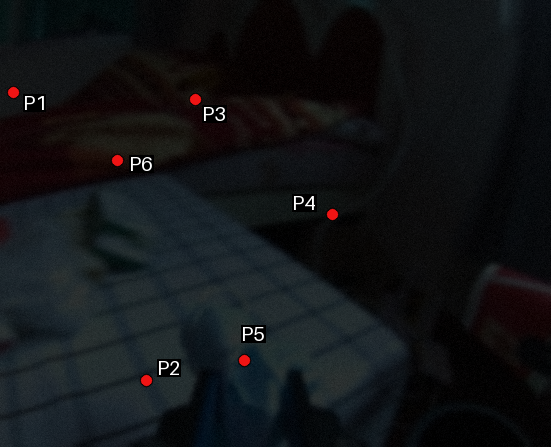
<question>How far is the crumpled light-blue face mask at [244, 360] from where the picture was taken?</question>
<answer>11.2 centimetres</answer>
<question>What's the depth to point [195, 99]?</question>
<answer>123.3 centimetres</answer>
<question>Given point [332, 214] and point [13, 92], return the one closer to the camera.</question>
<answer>Point [332, 214]</answer>
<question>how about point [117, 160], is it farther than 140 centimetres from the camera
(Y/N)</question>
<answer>N</answer>
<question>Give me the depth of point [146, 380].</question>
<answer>18.5 centimetres</answer>
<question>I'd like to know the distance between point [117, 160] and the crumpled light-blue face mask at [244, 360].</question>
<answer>56.9 centimetres</answer>
